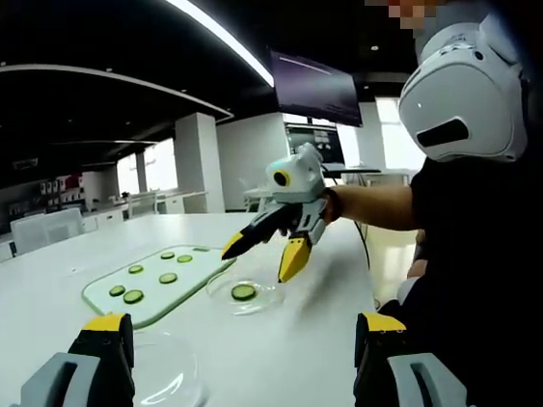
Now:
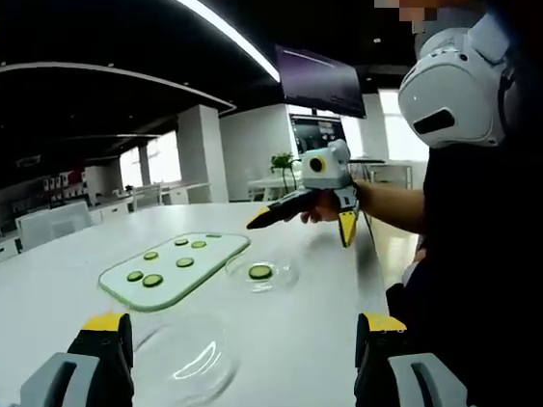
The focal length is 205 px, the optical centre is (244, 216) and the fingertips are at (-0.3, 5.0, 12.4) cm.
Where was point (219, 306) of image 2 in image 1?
[196, 330]
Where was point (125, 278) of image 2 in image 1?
[108, 292]
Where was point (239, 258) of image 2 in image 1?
[222, 277]
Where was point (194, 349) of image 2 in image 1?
[168, 374]
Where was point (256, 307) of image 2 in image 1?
[236, 331]
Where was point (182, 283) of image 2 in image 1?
[163, 301]
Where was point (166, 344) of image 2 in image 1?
[142, 368]
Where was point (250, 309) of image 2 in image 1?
[228, 333]
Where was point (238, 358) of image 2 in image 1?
[211, 387]
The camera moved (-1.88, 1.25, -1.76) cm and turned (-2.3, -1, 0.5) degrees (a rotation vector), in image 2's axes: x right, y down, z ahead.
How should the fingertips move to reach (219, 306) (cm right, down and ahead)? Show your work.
In image 1: (196, 330)
Lens distortion: too large to triangulate
Estimated depth ≈ 22.5 cm
Right of the camera ≈ -2.9 cm
Down from the camera ≈ 10.6 cm
Offset = (right, down, depth) - fingertips = (-2.9, 10.6, 22.5) - (-0.3, 5.0, 12.4) = (-2.6, 5.6, 10.1) cm
Is that point where the fingertips would close? no
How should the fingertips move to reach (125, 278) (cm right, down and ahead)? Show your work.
In image 1: (108, 292)
Lens distortion: too large to triangulate
Estimated depth ≈ 29.2 cm
Right of the camera ≈ -20.0 cm
Down from the camera ≈ 10.4 cm
Offset = (right, down, depth) - fingertips = (-20.0, 10.4, 29.2) - (-0.3, 5.0, 12.4) = (-19.7, 5.4, 16.8) cm
Is that point where the fingertips would close? no
